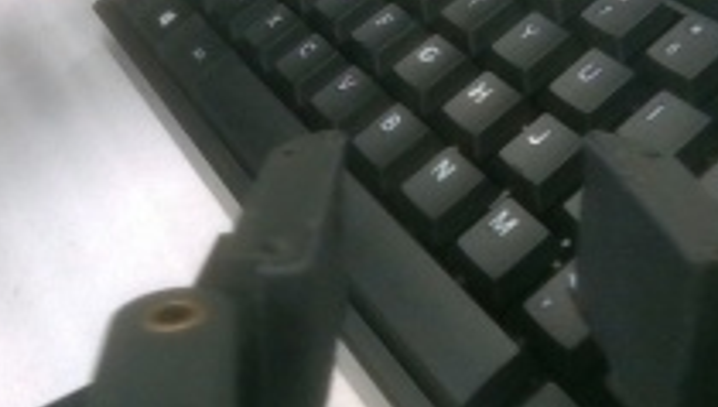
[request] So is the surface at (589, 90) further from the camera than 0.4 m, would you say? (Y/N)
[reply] N
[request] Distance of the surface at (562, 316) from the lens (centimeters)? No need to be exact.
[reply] 13 cm
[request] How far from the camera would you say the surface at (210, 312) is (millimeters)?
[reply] 70 mm
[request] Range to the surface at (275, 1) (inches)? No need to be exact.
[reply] 8 in
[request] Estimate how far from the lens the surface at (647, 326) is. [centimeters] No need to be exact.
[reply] 8 cm
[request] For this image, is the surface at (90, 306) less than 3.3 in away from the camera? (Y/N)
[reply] N
